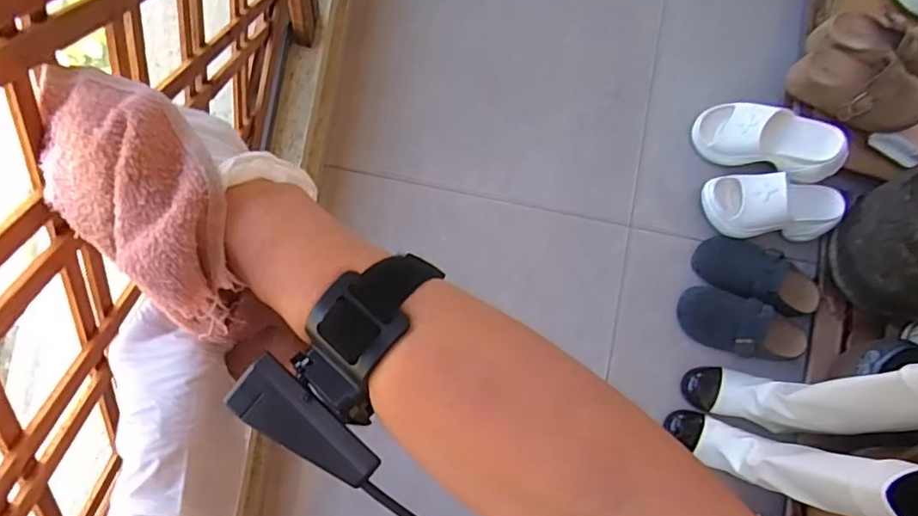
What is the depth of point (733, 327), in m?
0.971
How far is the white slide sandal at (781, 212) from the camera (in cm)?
100.2
